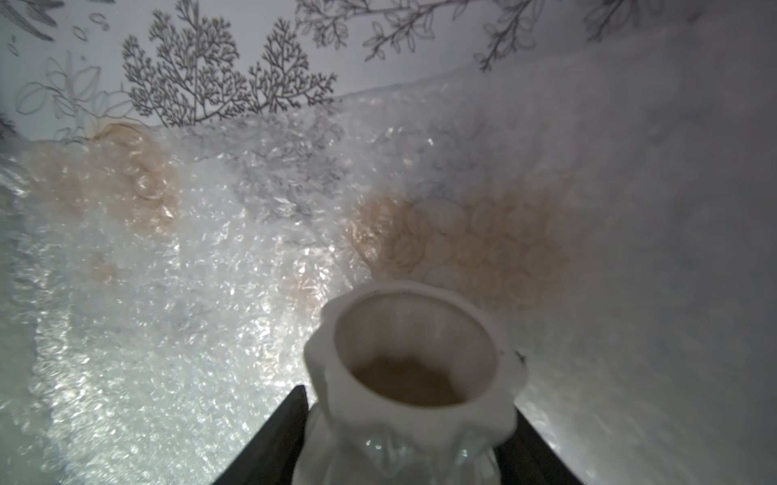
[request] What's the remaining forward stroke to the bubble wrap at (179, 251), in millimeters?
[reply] About 40 mm along the axis.
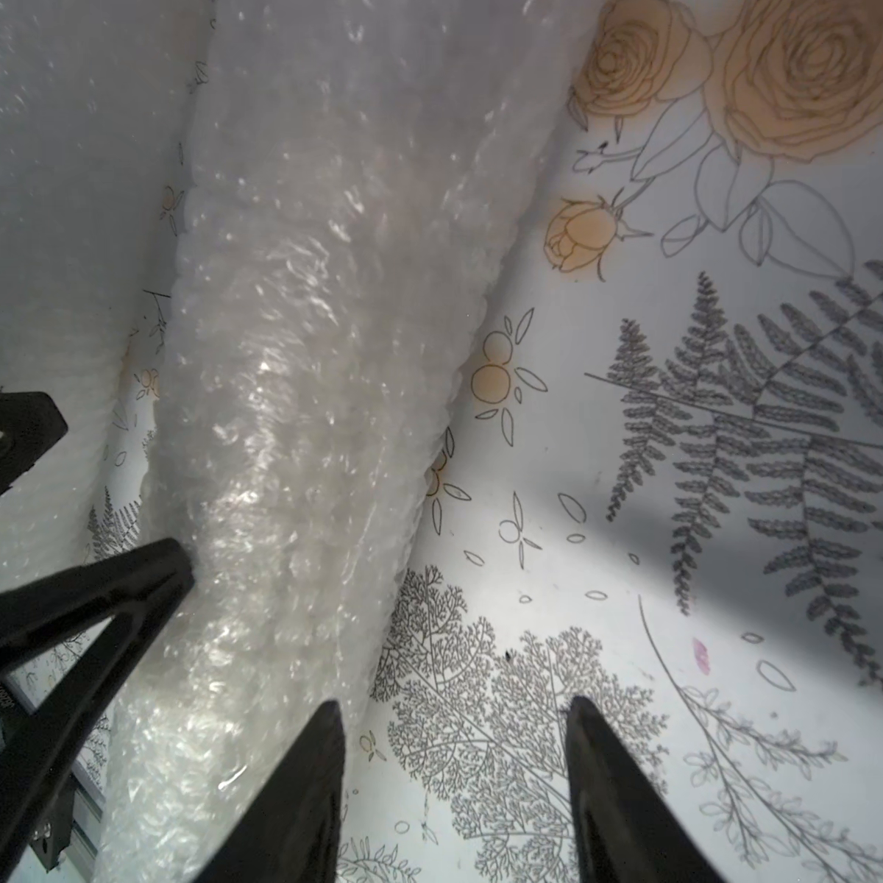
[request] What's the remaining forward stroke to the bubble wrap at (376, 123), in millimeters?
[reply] About 58 mm along the axis.
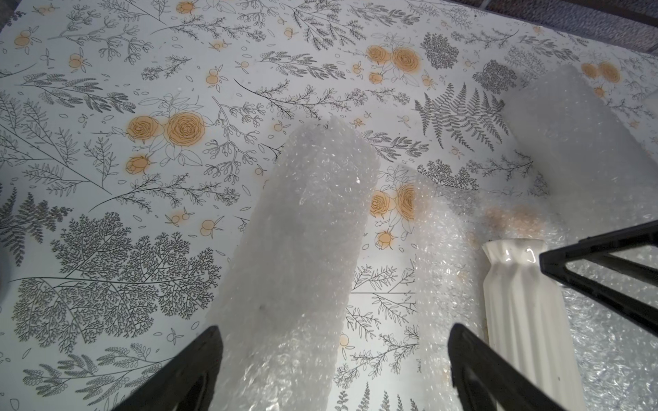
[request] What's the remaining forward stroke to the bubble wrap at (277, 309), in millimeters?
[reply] About 39 mm along the axis.
